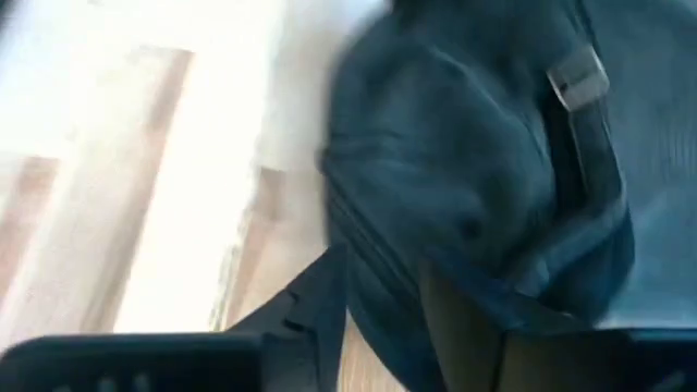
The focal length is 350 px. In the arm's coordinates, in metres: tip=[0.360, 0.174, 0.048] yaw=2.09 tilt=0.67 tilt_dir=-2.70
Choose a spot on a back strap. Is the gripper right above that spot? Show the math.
Back strap: pixel (579, 88)
Going straight down, the gripper lands at: (373, 269)
Offset right in the picture ≈ 0.099 m
Offset up in the picture ≈ 0.085 m
Picture right, in the arm's axes = (cos(yaw), sin(yaw)) = (cos(2.09), sin(2.09)) = (-0.496, 0.868)
Picture up, in the arm's axes = (-sin(yaw), cos(yaw)) = (-0.868, -0.496)
Move = offset right · picture right + offset up · picture up = 0.099 · (-0.496, 0.868) + 0.085 · (-0.868, -0.496) = (-0.123, 0.044) m
Goal = tip + move = (0.360, 0.174) + (-0.123, 0.044) = (0.237, 0.218) m
Length of the move = √((-0.123)² + 0.044²) = 0.131 m
Lined up (within 0.02 m)? 0.131 ≥ 0.02, so no
